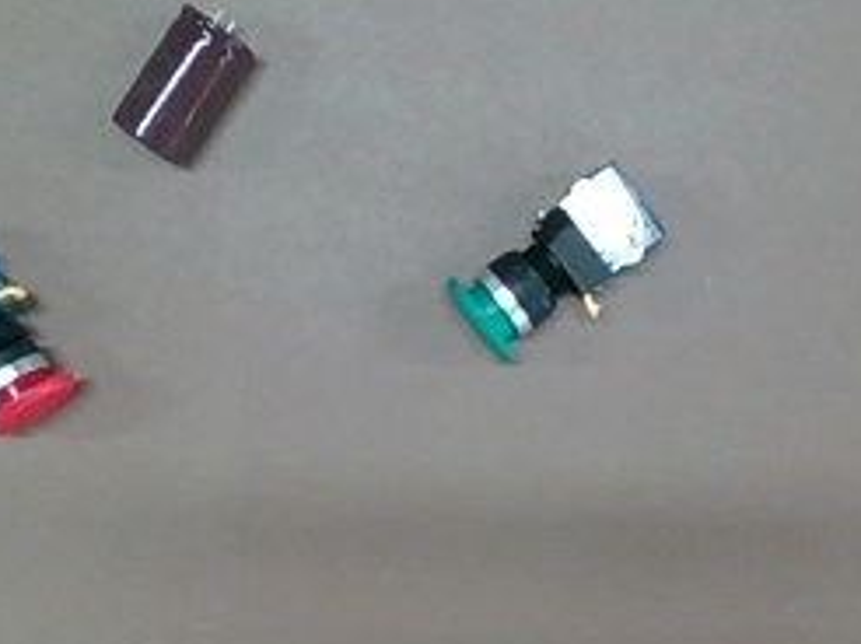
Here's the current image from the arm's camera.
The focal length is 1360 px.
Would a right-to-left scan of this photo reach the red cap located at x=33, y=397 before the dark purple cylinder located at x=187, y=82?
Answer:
No.
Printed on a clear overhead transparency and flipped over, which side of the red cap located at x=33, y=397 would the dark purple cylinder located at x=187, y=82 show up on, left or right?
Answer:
Left.
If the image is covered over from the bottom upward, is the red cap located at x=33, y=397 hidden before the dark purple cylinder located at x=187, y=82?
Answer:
Yes.
